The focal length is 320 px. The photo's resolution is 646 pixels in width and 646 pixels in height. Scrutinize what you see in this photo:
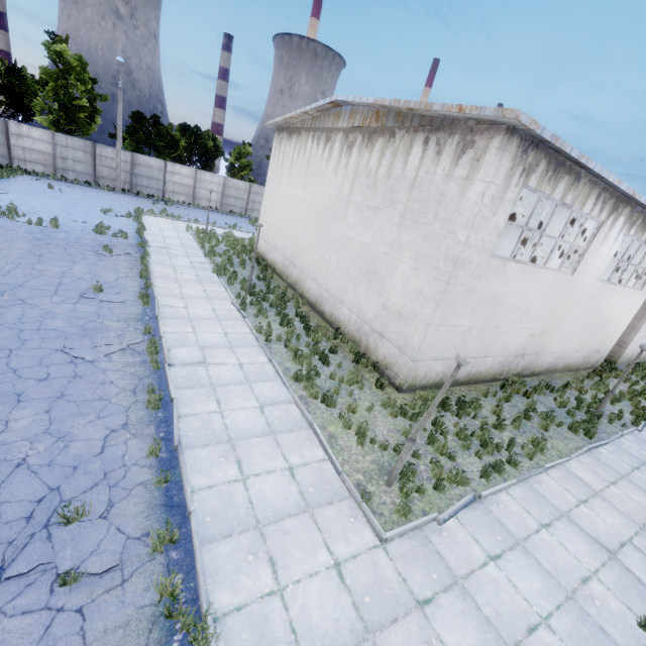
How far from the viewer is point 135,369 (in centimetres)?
841

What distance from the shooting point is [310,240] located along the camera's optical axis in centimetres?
1616

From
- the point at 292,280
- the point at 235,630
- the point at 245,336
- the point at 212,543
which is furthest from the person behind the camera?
the point at 292,280

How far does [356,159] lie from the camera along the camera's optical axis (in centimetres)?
1305

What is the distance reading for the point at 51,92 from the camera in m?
27.5

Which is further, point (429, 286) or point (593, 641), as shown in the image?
point (429, 286)

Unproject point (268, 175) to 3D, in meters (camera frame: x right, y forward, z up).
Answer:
(-3.52, 21.03, 9.63)

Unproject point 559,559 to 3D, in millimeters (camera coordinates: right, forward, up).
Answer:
(4803, 6555, -4803)

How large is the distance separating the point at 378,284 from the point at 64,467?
980 cm

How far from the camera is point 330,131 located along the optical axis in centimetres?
1478

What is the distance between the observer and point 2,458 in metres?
5.48

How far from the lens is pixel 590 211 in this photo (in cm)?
1108

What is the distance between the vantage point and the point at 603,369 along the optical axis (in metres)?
17.9

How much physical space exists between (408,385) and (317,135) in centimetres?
1268

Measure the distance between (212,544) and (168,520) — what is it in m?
0.85

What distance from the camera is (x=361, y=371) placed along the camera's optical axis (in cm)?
1146

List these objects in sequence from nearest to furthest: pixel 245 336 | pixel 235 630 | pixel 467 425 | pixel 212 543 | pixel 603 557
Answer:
pixel 235 630
pixel 212 543
pixel 603 557
pixel 467 425
pixel 245 336

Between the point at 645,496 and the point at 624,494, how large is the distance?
80 centimetres

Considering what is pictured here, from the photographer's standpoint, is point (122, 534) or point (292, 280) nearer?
point (122, 534)

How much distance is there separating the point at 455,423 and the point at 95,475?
903 cm

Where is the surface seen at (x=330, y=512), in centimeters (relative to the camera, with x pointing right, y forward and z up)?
(14, 618, -362)

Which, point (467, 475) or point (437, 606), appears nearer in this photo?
point (437, 606)

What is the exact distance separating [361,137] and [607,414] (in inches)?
605
